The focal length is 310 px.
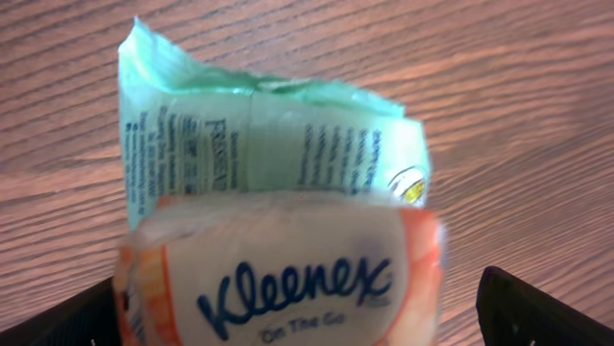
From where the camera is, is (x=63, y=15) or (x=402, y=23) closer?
(x=63, y=15)

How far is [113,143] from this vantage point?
0.529ft

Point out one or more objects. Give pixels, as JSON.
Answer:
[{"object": "tissue pack", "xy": [287, 164]}]

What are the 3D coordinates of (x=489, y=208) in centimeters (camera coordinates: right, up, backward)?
(12.2, -2.3, -20.7)

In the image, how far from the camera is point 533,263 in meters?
0.22

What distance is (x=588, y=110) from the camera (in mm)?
213

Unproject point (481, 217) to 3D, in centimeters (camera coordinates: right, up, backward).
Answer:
(11.6, -2.9, -20.7)

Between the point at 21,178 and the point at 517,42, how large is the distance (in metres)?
0.29

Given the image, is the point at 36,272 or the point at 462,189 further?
the point at 462,189

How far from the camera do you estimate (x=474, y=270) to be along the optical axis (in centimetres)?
21.1

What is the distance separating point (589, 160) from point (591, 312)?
0.12 metres

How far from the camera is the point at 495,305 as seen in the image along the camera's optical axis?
0.08 metres

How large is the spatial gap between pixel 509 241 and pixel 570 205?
2.11 inches

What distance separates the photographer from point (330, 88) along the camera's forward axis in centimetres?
17.9

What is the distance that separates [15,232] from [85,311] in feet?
0.43

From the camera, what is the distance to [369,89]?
18.3 centimetres

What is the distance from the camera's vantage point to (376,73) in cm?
18.2

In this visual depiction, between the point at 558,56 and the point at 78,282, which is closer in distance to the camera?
the point at 78,282
